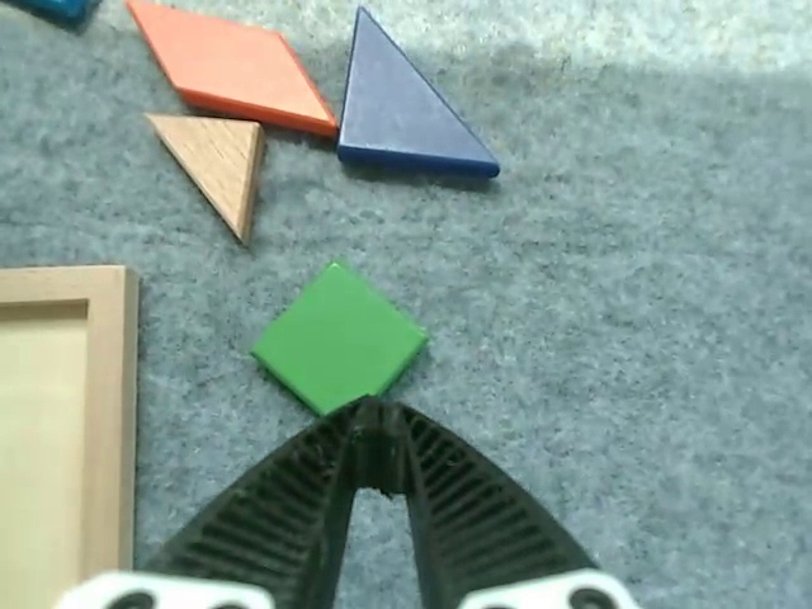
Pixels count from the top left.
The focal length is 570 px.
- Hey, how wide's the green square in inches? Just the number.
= 1.4
